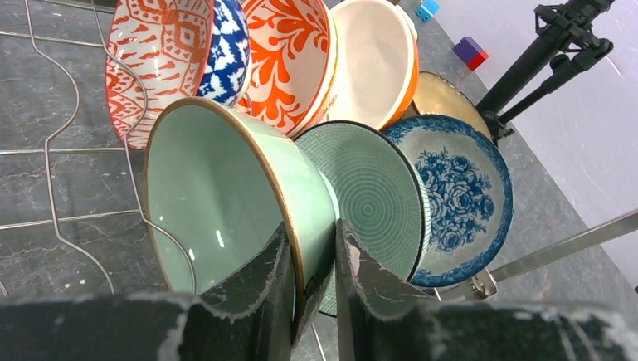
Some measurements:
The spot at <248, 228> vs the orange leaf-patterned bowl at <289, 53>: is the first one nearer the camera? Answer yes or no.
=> yes
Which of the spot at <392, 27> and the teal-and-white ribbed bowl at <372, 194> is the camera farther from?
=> spot at <392, 27>
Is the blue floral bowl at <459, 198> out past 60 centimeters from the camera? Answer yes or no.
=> no
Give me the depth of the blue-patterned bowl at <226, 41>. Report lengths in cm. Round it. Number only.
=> 18
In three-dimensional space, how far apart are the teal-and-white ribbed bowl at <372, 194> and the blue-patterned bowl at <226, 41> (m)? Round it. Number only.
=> 0.11
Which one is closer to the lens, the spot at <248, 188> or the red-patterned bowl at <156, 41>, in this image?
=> spot at <248, 188>
